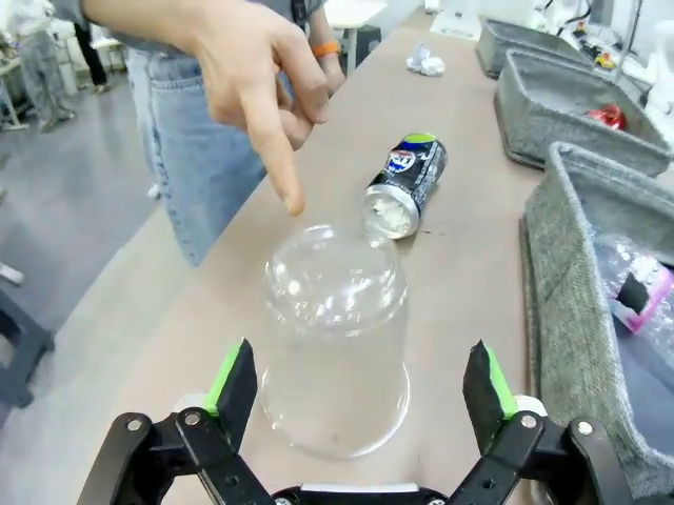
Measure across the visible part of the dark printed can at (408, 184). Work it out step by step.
Real span ≈ 4.8 cm
Endpoints: (381, 172), (429, 194)
Apparent span = √((429 − 381)² + (194 − 172)²) = 53 px
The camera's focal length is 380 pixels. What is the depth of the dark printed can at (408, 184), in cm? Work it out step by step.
Distance = focal length × real span / apparent span = 380 × 4.8 / 53 = 34.4 cm
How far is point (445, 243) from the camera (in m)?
0.346
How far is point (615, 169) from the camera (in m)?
0.286
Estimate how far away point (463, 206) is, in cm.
38.5
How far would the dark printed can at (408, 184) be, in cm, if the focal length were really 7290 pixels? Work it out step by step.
Distance = focal length × real span / apparent span = 7290 × 4.8 / 53 = 660.2 cm
